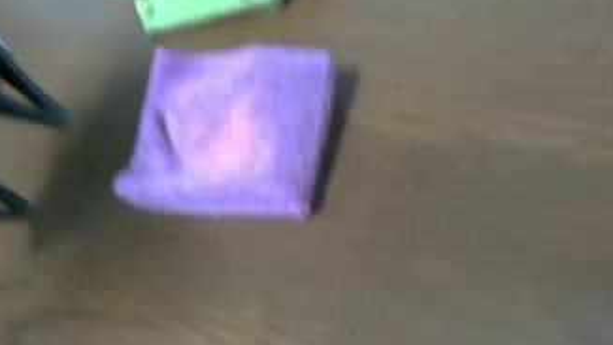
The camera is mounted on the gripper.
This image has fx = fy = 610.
Q1. Pixel <70, 23> nearer to the lens than pixel <132, 108>?
1: Yes
2: No
A1. 2

Q2. camera to pixel <553, 104> distance pls
1: 319.6 centimeters
2: 78.1 centimeters
3: 158.0 centimeters
4: 38.6 centimeters
A2. 4

Q3. Hey, which is nearer the camera, pixel <182, 87> or pixel <430, 312>?
1: pixel <430, 312>
2: pixel <182, 87>
A3. 1

Q4. Given pixel <417, 310> and pixel <12, 287>, return the one farther from the camera.
1: pixel <12, 287>
2: pixel <417, 310>
A4. 1

Q5. Pixel <132, 108> and pixel <182, 87>: distance?
1: 11.6 centimeters
2: 20.1 centimeters
A5. 1

